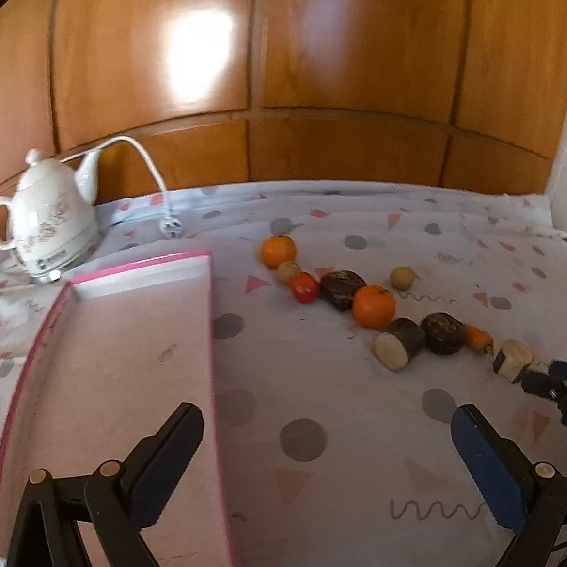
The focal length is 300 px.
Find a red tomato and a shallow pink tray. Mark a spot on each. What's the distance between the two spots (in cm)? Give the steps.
Red tomato: pixel (306, 288), depth ≈ 27.0 cm
Shallow pink tray: pixel (120, 350), depth ≈ 21.3 cm
Gap in the image plane ≈ 16.9 cm
Depth gap = 27.0 − 21.3 = 5.7 cm
Distance = √(gap in the image plane² + depth gap²) = √(16.9² + 5.7²) = 17.8 cm
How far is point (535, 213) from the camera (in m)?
0.539
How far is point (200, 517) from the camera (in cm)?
13.0
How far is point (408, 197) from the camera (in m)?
0.514
